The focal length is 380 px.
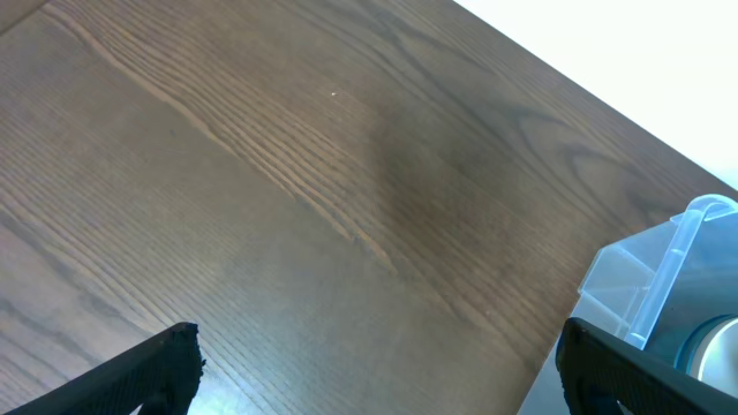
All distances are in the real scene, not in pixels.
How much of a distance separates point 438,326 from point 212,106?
0.35 metres

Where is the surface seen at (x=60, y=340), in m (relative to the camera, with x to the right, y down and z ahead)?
(-0.289, 0.123, 0.344)

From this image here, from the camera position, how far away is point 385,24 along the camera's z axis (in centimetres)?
48.3

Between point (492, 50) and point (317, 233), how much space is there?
1.096 ft

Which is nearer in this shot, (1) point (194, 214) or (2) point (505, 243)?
(1) point (194, 214)

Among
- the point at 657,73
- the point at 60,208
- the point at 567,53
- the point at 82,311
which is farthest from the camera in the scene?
the point at 567,53

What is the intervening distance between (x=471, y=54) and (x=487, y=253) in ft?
0.85

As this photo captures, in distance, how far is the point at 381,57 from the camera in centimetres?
46.9

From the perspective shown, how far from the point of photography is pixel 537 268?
0.42 m

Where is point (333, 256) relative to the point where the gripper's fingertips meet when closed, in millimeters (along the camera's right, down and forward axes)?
(-38, 17, 299)

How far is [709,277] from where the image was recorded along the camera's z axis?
355 millimetres

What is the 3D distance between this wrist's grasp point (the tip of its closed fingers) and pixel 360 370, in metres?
0.30

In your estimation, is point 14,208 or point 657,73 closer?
point 14,208

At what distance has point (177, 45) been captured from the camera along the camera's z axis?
0.44 meters

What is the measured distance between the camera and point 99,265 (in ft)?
1.20

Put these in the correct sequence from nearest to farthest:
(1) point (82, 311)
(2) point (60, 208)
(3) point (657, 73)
(1) point (82, 311), (2) point (60, 208), (3) point (657, 73)

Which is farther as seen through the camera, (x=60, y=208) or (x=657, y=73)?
(x=657, y=73)

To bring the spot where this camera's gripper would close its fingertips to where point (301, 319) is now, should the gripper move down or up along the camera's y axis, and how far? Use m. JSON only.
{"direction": "down", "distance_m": 0.078}

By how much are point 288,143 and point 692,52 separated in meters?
0.45

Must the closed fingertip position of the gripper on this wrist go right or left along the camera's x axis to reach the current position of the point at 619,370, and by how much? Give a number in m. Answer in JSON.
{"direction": "right", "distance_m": 0.048}

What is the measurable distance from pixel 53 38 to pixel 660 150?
0.75m

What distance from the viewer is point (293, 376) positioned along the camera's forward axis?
0.36 meters

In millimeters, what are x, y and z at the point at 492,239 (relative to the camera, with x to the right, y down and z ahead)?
(137, 35, 421)

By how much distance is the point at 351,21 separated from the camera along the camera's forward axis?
478 millimetres

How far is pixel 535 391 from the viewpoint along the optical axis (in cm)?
37.5

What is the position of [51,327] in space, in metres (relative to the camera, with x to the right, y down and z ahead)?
(-0.299, 0.112, 0.346)

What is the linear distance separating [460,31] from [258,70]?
10.51 inches
